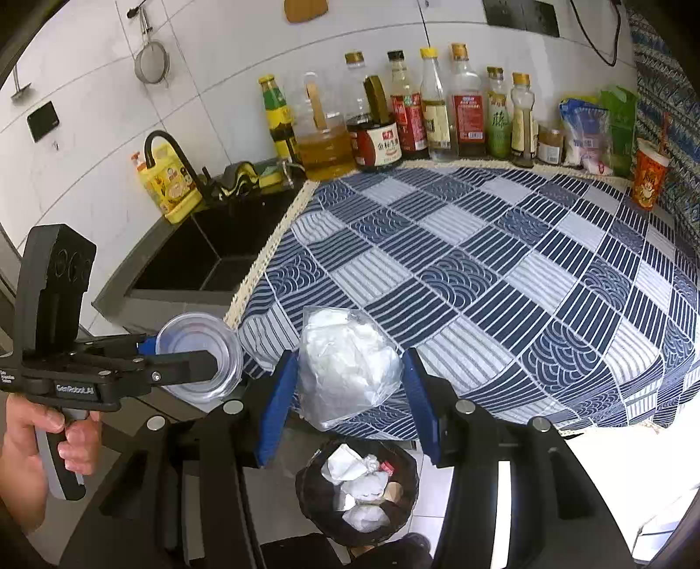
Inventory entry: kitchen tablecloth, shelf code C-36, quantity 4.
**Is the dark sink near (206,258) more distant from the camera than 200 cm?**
No.

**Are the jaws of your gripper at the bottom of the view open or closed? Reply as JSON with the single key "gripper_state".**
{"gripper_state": "open"}

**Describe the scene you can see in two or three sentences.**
This is a kitchen with a counter covered by a blue and white patterned cloth, and a row of bottles and bags stands along the white tiled wall. A dark sink with a black faucet is on the left, where a hand holds another gripper with a clear round container in its jaws. In front, a clear plastic bag with white contents is between the gripper's blue-tipped jaws, above a trash bin on the floor.

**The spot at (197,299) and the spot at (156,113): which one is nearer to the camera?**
spot at (197,299)

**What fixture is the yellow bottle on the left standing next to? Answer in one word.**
Sink

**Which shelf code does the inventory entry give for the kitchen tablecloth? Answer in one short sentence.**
The shelf code is C-36.

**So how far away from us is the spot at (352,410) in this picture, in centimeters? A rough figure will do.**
10

